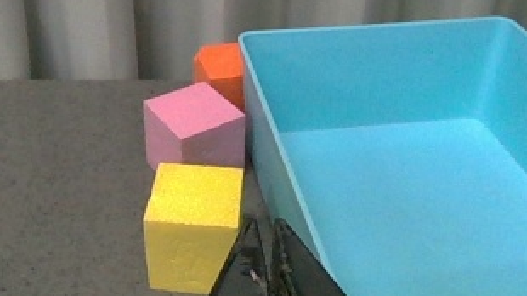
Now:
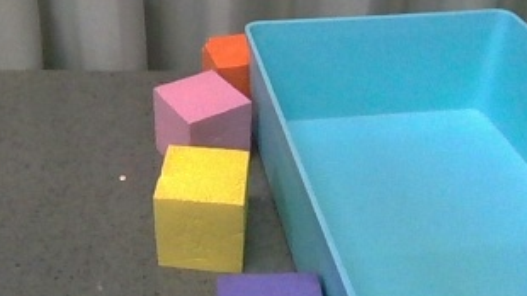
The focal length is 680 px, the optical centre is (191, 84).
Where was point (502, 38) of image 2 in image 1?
[502, 46]
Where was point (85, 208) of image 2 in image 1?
[74, 227]
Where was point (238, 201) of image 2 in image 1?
[232, 224]
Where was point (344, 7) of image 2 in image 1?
[339, 12]
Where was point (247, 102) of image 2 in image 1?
[240, 116]
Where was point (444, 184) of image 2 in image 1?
[444, 198]
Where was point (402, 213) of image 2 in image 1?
[401, 230]
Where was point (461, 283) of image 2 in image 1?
out of view
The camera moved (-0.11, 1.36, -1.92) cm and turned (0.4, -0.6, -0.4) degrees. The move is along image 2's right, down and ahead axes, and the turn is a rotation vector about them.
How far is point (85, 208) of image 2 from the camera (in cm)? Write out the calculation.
Same point in image 1: (74, 227)
Lens distortion: small
Without the rotation = (74, 227) rotated by (-0.4, 0.6, 0.4) degrees = (80, 231)
Disparity in y = 231 - 208 = 23 px
Pixels from centre = 231 - 84 = 147 px
Depth = (focal length × move down - pixels from centre × move ahead) / disparity = (680 × 1.36 - 147 × (-1.92)) / 23 = (924.8 - (-282.24)) / 23 = 1207.04 / 23 = 52.5 cm
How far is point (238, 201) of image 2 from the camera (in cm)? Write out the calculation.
Same point in image 1: (232, 224)
Lens distortion: small
Without the rotation = (232, 224) rotated by (-0.4, 0.6, 0.4) degrees = (238, 229)
Disparity in y = 229 - 201 = 28 px
Pixels from centre = 229 - 84 = 145 px
Depth = (focal length × move down - pixels from centre × move ahead) / disparity = (680 × 1.36 - 145 × (-1.92)) / 28 = (924.8 - (-278.4)) / 28 = 1203.2 / 28 = 43.0 cm
